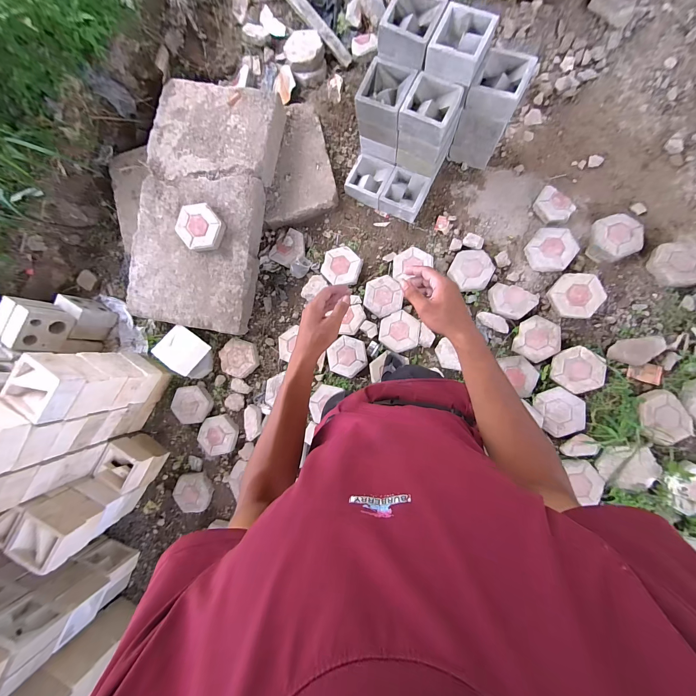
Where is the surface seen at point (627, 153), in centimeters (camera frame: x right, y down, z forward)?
(136.3, -94.7, 142.6)

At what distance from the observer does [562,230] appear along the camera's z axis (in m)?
1.37

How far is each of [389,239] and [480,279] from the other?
1.683ft

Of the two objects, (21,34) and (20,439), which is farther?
(21,34)

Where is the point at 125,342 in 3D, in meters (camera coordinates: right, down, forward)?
(-1.344, -0.034, 1.765)

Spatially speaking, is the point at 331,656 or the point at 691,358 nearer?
the point at 331,656

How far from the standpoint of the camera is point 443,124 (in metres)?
1.18

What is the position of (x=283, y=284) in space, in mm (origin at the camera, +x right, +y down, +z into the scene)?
(-361, -358, 1642)

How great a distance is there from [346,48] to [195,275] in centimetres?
152.1

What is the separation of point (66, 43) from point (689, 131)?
291.0cm

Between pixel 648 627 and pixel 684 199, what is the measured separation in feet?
6.52

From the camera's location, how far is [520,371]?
136.8cm

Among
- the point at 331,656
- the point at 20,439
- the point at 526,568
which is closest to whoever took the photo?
the point at 331,656

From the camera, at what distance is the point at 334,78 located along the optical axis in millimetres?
1640

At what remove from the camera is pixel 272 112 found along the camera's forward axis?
1427mm

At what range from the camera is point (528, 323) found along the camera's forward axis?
4.597 feet

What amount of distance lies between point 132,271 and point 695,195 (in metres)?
2.69

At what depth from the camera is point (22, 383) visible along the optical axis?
1.10 m

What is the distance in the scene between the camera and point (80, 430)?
50.02 inches

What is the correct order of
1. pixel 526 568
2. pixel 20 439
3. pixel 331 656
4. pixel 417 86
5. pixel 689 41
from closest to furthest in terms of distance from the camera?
pixel 331 656 < pixel 526 568 < pixel 20 439 < pixel 417 86 < pixel 689 41

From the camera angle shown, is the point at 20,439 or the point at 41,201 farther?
the point at 41,201

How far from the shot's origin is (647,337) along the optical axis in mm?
1270

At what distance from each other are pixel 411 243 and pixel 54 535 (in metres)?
2.05
